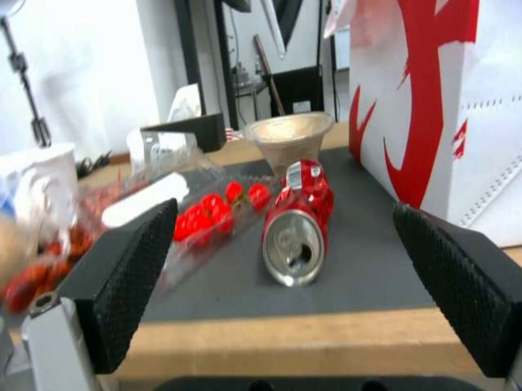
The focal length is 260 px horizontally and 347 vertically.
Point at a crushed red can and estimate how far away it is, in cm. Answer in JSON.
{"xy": [296, 221], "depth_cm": 22.3}
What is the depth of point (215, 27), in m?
1.34
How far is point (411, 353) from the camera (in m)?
0.17
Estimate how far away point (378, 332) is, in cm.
18.4
